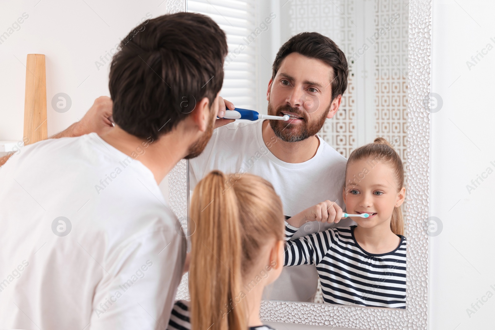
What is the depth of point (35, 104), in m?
1.027
